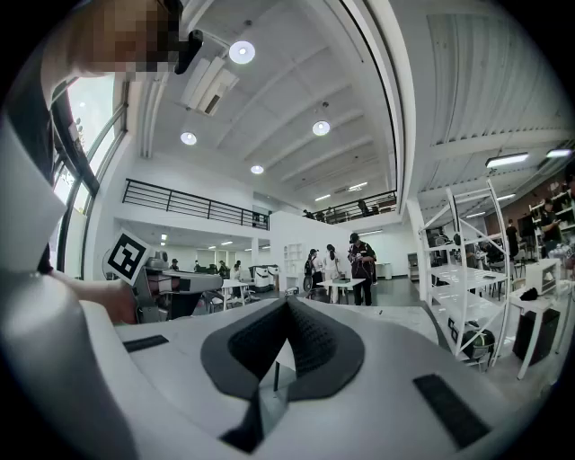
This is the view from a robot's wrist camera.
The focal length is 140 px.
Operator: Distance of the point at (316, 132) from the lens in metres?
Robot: About 3.57 m.
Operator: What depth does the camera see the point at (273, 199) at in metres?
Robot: About 8.12 m.
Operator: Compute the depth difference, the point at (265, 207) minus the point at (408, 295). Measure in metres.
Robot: About 4.86 m.
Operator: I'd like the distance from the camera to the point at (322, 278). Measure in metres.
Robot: About 3.60 m.
